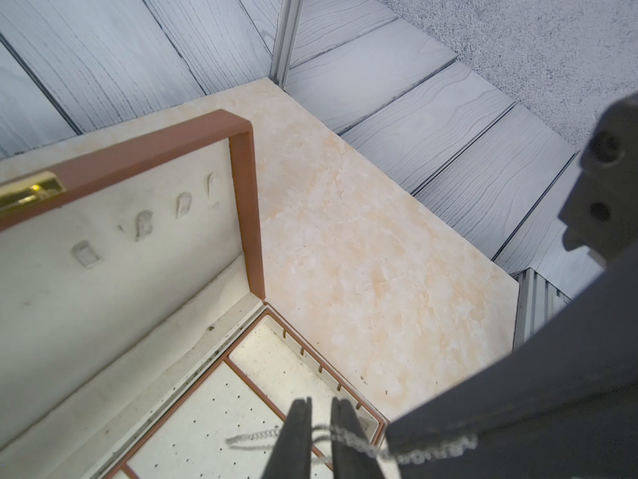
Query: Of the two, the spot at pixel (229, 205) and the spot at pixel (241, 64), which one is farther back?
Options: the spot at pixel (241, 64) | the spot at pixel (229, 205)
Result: the spot at pixel (241, 64)
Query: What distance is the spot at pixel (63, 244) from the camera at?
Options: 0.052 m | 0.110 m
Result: 0.110 m
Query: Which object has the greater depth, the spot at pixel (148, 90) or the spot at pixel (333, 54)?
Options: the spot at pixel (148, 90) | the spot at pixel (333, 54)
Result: the spot at pixel (333, 54)
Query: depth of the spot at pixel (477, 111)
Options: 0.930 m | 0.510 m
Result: 0.510 m
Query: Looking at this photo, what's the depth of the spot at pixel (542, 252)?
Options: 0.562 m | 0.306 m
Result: 0.562 m
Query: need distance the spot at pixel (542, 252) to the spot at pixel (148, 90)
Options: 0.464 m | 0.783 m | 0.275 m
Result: 0.783 m
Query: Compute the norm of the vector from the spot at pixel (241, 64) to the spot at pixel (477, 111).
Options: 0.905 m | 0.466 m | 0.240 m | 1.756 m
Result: 0.466 m
